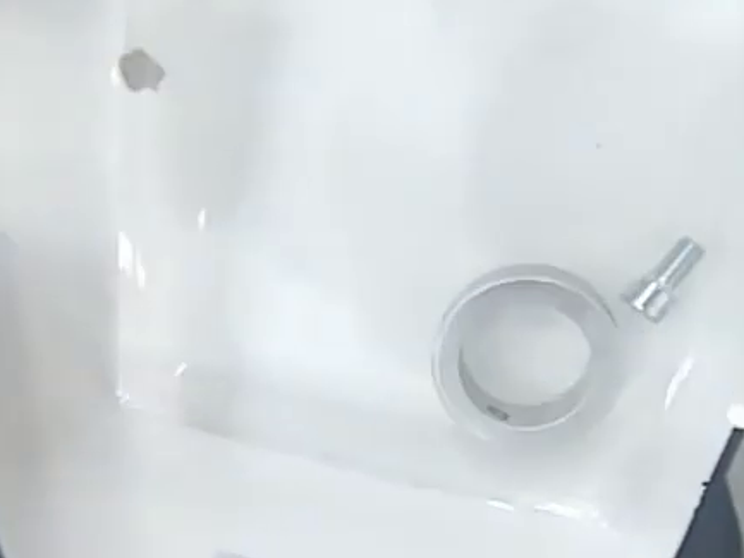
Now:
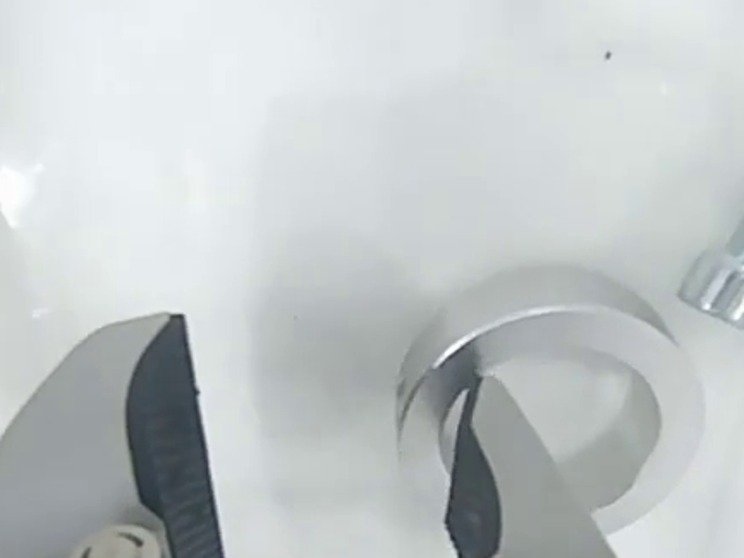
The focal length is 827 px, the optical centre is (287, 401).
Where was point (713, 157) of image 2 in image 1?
[650, 215]
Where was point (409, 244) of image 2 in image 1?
[463, 235]
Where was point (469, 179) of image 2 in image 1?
[505, 201]
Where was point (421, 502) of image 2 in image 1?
[439, 413]
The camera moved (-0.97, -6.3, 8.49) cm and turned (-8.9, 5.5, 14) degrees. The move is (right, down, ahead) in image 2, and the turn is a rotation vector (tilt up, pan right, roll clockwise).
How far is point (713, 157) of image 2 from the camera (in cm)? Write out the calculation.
Same point in image 1: (650, 215)
Lens distortion: small
Corrected for the turn = (650, 215) rotated by (8.9, -5.5, -14) degrees = (505, 8)
Shift in x = 505 - 713 = -208 px
Pixels from centre = 505 - 287 = 218 px
Depth = (focal length * move right - pixels from centre * move ahead) / shift = (827 * (-0.97) - 218 * 8.49) / (-208) = (-802.19 - 1850.82) / (-208) = -2653.01 / (-208) = 12.8 cm
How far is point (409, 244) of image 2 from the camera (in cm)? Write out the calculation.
Same point in image 1: (463, 235)
Lens distortion: small
Corrected for the turn = (463, 235) rotated by (8.9, -5.5, -14) degrees = (326, 70)
Shift in y = 70 - 244 = -174 px
Pixels from centre = 70 - 401 = -331 px
Depth = (focal length * move down - pixels from centre * move ahead) / shift = (827 * (-6.3) - (-331) * 8.49) / (-174) = (-5210.1 - (-2810.19)) / (-174) = -2399.91 / (-174) = 13.8 cm
